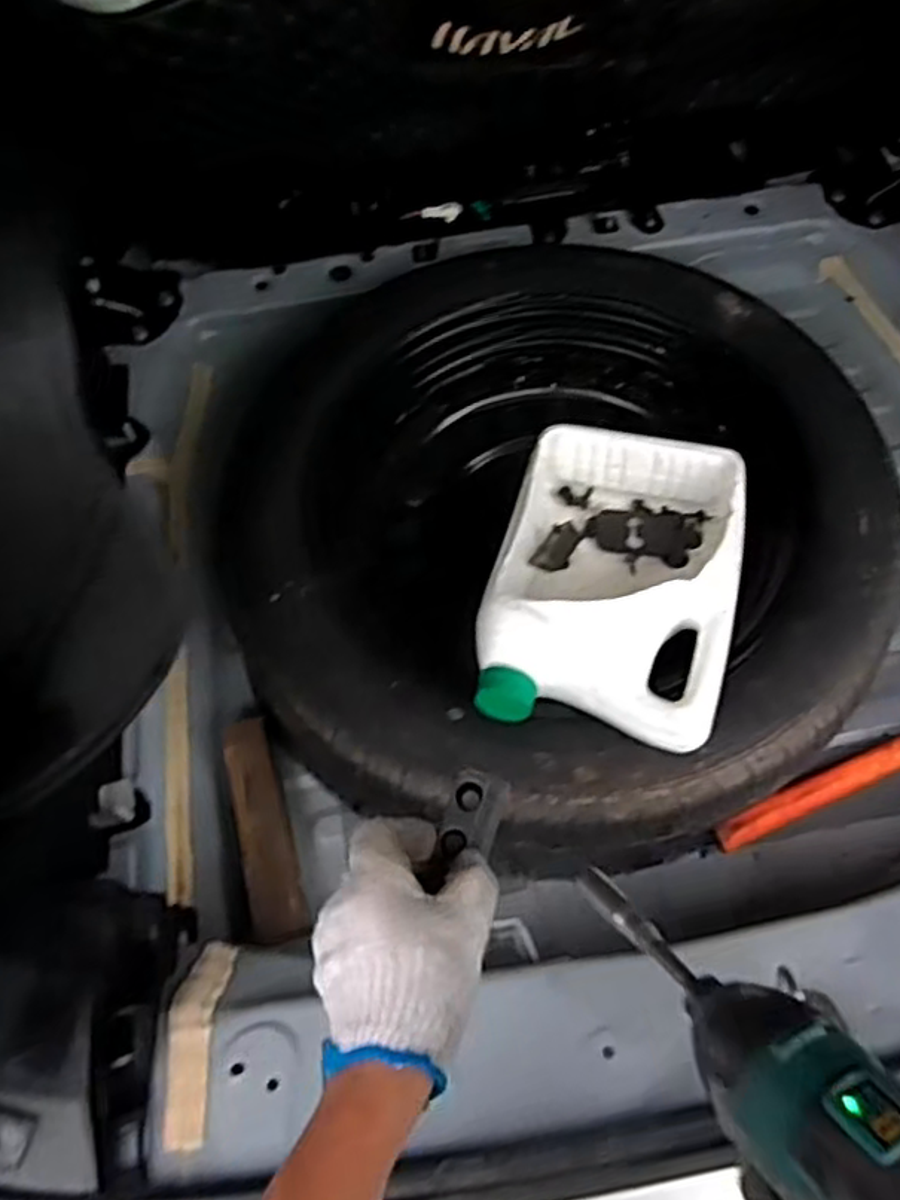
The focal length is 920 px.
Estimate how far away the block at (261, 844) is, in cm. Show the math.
Endpoints: (243, 719), (283, 943)
Real size ≈ 20.5 cm
Size in pixels = √((283 − 243)² + (943 − 719)²) = 228 px
Depth = focal length × real size ÷ size in pixels = 920 × 20.5 ÷ 228 = 82.7 cm
